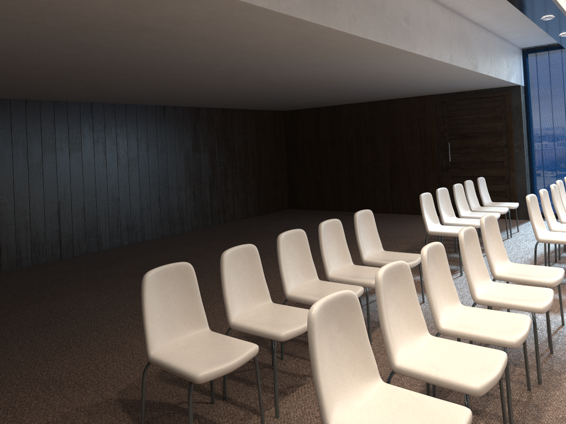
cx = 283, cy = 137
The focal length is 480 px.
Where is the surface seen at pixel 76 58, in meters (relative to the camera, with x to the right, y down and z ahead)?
(-1.88, -0.72, 4.40)

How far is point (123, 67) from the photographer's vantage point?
4996mm

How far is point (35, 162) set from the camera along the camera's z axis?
727 centimetres

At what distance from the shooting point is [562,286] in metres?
4.90

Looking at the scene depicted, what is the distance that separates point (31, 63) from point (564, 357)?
4.97 metres

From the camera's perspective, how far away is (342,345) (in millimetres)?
2132

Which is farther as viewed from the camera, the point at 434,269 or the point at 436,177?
the point at 436,177

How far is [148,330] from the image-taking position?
2.64 m

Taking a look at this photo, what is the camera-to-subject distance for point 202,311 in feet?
9.62

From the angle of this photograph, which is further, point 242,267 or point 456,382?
point 242,267

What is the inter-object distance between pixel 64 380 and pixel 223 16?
2.77 meters

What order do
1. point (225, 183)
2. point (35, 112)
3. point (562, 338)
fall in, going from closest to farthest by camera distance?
point (562, 338) < point (35, 112) < point (225, 183)

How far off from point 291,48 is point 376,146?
651 cm

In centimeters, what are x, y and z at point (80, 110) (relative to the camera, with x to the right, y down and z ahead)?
(-329, -43, 789)

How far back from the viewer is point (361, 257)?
14.7 ft

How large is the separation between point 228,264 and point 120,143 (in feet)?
19.2

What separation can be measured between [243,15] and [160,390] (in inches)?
100

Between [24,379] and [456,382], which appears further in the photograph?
[24,379]

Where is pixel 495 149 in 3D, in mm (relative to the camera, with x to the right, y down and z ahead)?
(4013, 228, 9148)

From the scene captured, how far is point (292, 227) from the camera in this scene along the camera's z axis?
935 centimetres

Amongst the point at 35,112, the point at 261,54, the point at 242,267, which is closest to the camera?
the point at 242,267

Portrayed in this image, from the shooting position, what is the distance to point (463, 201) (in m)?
7.02

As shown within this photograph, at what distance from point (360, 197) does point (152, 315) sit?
8.54 metres
